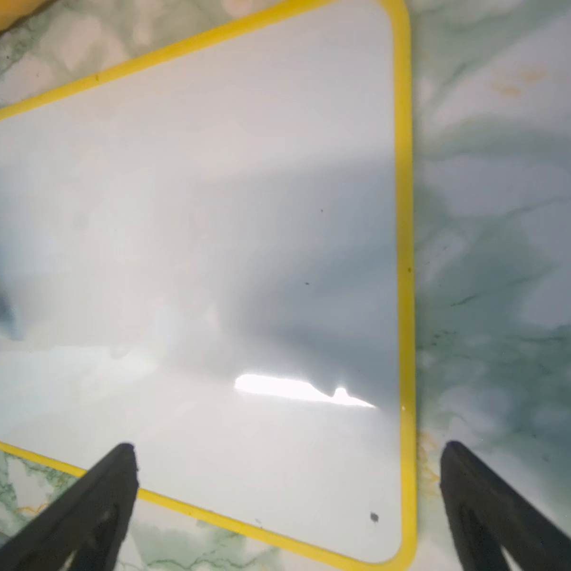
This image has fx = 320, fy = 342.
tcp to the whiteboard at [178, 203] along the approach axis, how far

Approx. 0.09 m.

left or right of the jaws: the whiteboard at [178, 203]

Going by the photo, left.

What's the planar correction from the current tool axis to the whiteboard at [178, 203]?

Move 0.05 m left and 0.05 m up.

